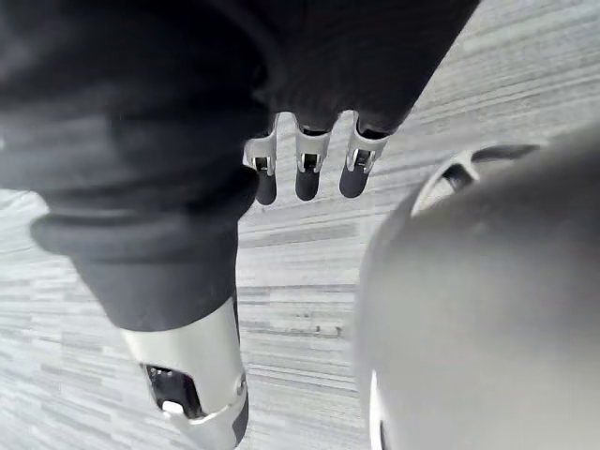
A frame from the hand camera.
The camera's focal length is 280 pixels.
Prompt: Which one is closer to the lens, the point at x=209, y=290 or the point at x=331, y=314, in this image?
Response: The point at x=209, y=290

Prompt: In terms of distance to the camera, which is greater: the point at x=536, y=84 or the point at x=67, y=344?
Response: The point at x=67, y=344

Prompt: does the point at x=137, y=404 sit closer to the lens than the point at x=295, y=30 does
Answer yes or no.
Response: No

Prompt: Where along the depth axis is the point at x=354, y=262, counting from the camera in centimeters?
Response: 59.4 centimeters

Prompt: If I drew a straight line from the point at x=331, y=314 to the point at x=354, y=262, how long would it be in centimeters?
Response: 12.6 centimeters

